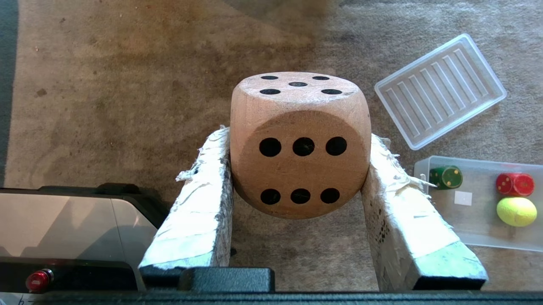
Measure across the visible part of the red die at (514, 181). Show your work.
Actual size ≈ 5.1 cm
Edge pixels: (514, 196), (515, 173)
Apparent size = sqrt((515 - 514)^2 + (196 - 173)^2) = 23 px
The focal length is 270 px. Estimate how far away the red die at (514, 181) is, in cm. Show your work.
Depth = focal length * actual size / apparent size = 270 * 5.1 / 23 = 59.9 cm
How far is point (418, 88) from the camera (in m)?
0.66
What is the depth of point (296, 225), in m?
0.65
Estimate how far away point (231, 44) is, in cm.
67.6
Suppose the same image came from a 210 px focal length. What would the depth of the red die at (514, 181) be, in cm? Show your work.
Depth = focal length * actual size / apparent size = 210 * 5.1 / 23 = 46.6 cm
